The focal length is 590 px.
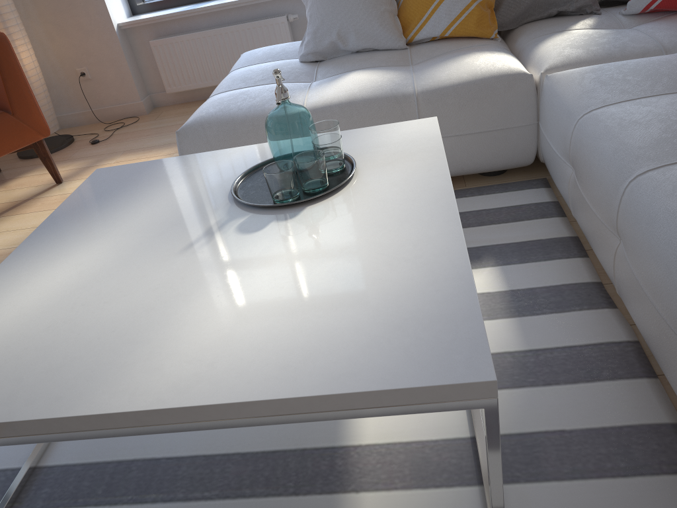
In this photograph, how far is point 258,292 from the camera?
1101 millimetres

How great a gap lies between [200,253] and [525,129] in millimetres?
1357

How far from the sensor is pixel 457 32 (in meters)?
2.45

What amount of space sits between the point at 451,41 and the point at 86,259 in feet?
5.89

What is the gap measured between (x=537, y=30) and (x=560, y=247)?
3.58ft

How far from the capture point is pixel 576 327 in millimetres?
1490

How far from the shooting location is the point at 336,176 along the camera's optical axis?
58.3 inches

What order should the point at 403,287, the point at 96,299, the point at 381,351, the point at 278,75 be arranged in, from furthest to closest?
the point at 278,75, the point at 96,299, the point at 403,287, the point at 381,351

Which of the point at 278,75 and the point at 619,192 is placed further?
the point at 278,75

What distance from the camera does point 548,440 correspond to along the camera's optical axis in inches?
48.0

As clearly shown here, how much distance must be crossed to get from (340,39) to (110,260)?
5.48 ft

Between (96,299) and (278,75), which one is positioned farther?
(278,75)

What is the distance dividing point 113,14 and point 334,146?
3.05m

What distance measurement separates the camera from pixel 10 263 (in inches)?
55.3

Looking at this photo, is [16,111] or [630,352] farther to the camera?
[16,111]

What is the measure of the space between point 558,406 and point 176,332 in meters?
0.83

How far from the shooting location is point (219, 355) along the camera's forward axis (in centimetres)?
96

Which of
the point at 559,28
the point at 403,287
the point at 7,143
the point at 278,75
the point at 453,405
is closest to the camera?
the point at 453,405

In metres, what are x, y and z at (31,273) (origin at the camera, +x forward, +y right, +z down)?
(1.34, -0.70, 0.04)

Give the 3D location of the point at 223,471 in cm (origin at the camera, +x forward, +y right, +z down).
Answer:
(131, -26, 48)

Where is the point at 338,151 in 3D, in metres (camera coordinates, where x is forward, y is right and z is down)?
(1.48, 0.00, -0.26)

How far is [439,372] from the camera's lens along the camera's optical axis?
837 mm

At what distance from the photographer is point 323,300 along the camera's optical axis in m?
1.04
